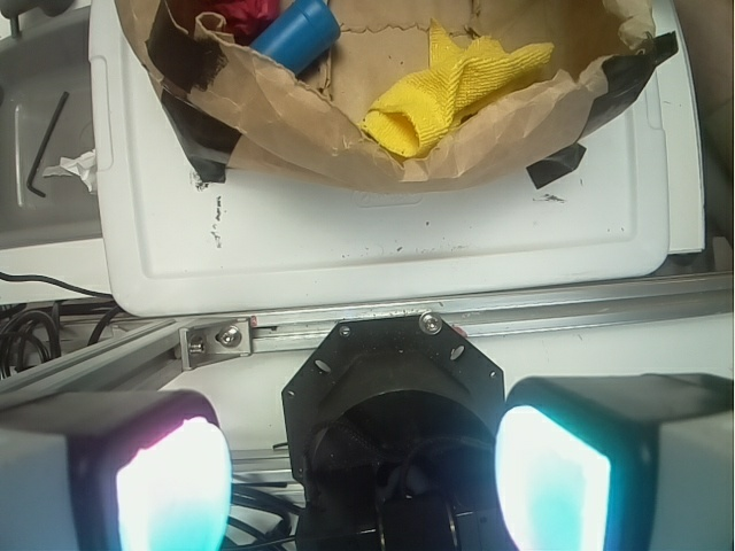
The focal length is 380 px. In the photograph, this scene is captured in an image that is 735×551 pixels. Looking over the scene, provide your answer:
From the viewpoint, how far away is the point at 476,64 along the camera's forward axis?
8.93 inches

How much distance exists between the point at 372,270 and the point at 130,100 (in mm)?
257

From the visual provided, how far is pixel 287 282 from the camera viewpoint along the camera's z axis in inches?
12.42

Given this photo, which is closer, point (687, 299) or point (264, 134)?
point (264, 134)

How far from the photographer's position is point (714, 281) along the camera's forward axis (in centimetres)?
27.9

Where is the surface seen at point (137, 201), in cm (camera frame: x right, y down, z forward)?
(-18.5, -6.9, 32.4)

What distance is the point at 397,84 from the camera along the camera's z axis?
0.820 feet

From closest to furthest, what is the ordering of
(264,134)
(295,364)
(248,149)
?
(264,134)
(248,149)
(295,364)

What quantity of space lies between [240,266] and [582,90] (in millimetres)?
262

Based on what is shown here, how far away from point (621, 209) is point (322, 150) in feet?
0.843

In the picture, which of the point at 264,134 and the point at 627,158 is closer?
the point at 264,134

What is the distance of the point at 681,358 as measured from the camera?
0.294 m

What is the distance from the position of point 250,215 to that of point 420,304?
157 millimetres

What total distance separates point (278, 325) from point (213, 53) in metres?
0.222

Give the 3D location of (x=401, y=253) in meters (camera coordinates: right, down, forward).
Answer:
(0.042, -0.022, 0.303)

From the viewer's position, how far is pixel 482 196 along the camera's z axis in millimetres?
292

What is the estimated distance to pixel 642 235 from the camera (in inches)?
11.15

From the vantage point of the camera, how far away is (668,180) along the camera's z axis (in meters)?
0.278

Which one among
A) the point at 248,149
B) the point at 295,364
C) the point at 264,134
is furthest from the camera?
the point at 295,364

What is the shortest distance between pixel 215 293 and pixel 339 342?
0.116 m

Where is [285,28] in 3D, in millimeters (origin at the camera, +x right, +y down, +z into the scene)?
(-42, -166, 241)

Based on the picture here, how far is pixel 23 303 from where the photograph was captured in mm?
378

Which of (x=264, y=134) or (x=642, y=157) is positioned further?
(x=642, y=157)
